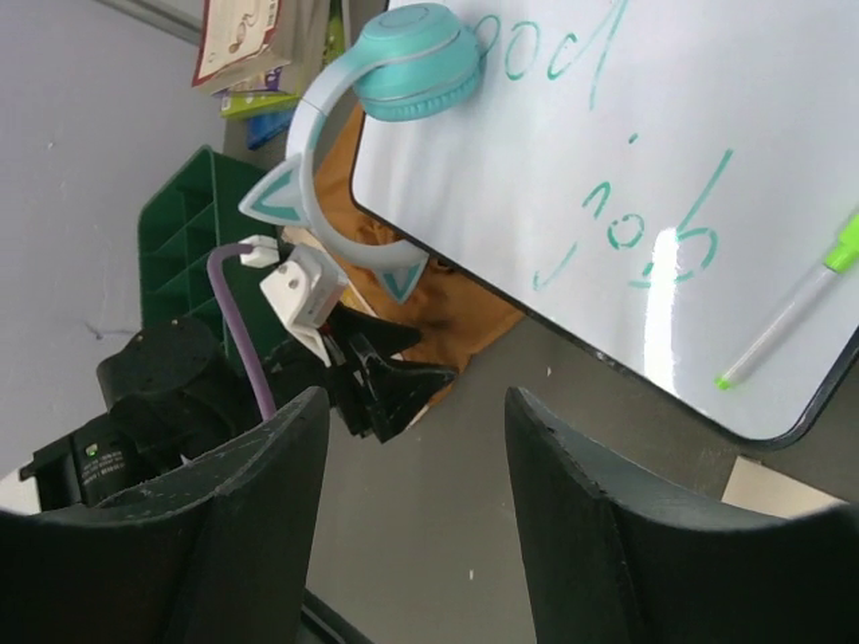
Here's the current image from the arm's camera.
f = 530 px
In the left-right direction, the headphones are displaced from the claw by 6 mm to the left.
The approach-axis offset between the TCP and the tan cloth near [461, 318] is 206 mm.
The approach-axis offset between the TCP and the headphones is 250 mm.
Compared with the jaws, the tan cloth is off to the right.
